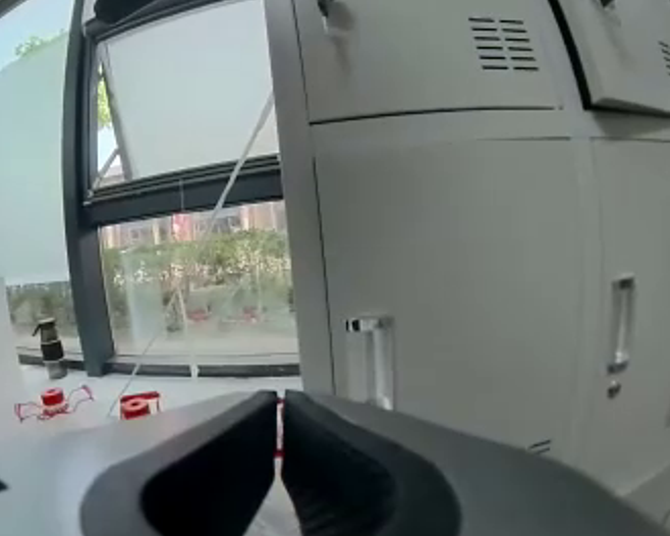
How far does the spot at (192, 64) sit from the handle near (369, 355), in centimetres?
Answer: 121.9cm
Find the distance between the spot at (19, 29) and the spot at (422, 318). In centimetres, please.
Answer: 230.9cm
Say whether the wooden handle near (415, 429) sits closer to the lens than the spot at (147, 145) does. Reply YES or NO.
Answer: I can't answer that: there isn't a wooden handle in the photo.
